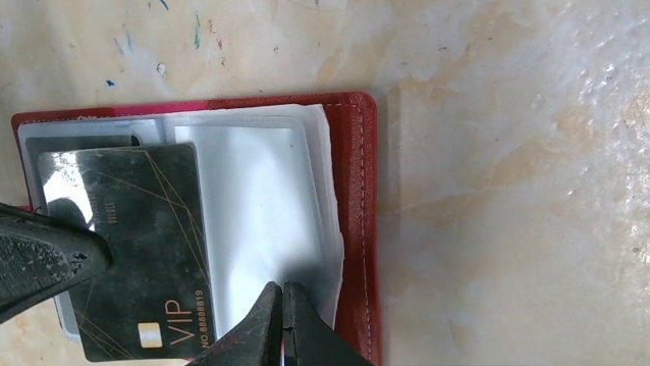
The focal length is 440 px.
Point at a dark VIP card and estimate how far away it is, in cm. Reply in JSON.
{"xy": [121, 191], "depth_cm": 15.8}
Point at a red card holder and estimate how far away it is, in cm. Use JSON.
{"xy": [349, 106], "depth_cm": 12.8}
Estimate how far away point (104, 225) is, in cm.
16.3
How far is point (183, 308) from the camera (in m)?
0.167
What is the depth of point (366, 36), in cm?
12.3
